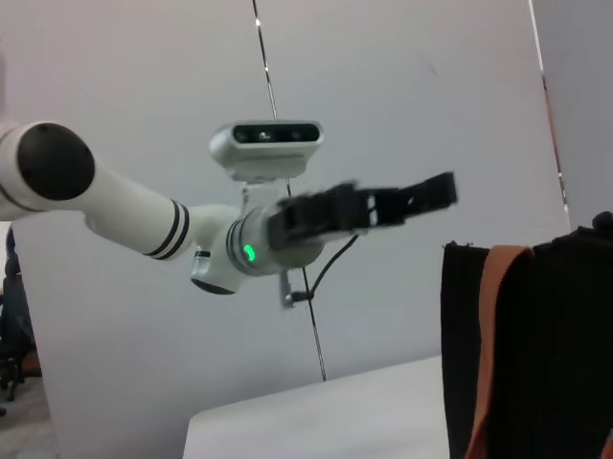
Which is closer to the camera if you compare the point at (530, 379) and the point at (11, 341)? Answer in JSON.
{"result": "point at (530, 379)"}
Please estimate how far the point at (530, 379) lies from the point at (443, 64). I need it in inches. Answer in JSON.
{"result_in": 25.5}
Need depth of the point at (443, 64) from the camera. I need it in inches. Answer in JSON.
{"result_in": 34.3}
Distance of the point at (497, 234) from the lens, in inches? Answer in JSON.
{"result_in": 34.8}
